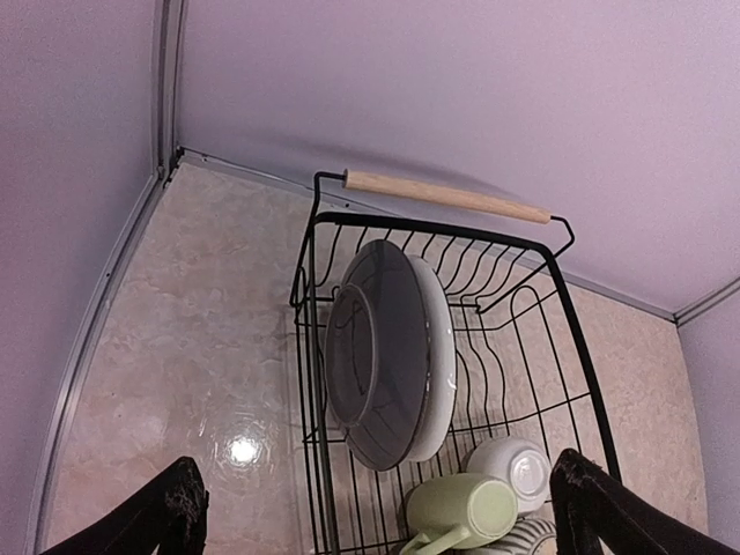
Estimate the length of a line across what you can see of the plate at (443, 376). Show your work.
Physical size: about 15.4 cm
Edge pixels: (431, 456), (433, 271)
Size in pixels = sqrt((433 - 431)^2 + (456 - 271)^2) = 185 px
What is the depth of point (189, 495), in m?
0.086
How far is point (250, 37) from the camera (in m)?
0.405
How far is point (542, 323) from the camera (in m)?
0.630
